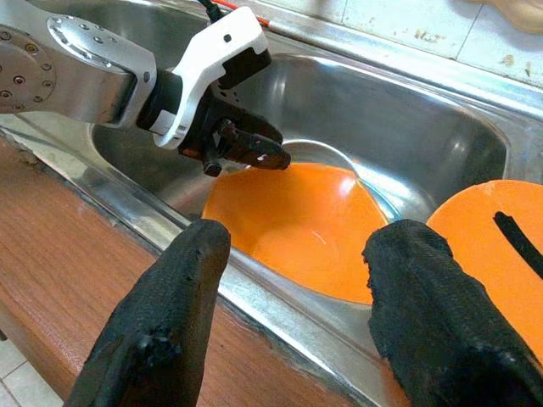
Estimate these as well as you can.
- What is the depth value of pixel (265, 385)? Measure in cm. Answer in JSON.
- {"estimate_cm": 14.8}
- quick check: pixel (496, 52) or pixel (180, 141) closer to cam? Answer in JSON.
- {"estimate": "pixel (180, 141)"}
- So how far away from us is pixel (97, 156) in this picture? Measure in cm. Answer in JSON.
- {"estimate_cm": 26.1}
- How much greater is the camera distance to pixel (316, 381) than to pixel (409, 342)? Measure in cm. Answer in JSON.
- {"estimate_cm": 7.5}
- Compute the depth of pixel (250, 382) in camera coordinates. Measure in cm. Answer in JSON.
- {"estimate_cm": 14.8}
